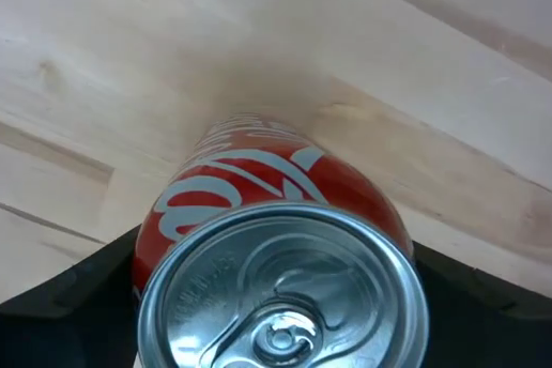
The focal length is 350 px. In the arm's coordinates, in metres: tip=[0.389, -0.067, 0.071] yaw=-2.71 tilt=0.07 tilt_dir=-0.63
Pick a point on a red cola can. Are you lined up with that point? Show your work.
Red cola can: pixel (284, 288)
Spot straight below the gripper: (263, 239)
Offset right in the picture: about 0.002 m
Offset up in the picture: about 0.009 m, ignoring height (the point only appears below the landing spot because of the viewpoint)
Picture right, in the arm's axes = (cos(yaw), sin(yaw)) = (cos(-2.71), sin(-2.71)) = (-0.908, -0.418)
Picture up, in the arm's axes = (-sin(yaw), cos(yaw)) = (0.418, -0.908)
Move = offset right * picture right + offset up * picture up = 0.002 * (-0.908, -0.418) + 0.009 * (0.418, -0.908) = (0.002, -0.009) m
New position = tip + move = (0.389, -0.067) + (0.002, -0.009) = (0.391, -0.076) m
Length of the move = sqrt(0.002^2 + (-0.009)^2) = 0.009 m
Lined up (within 0.02 m)? 0.009 < 0.02, so yes
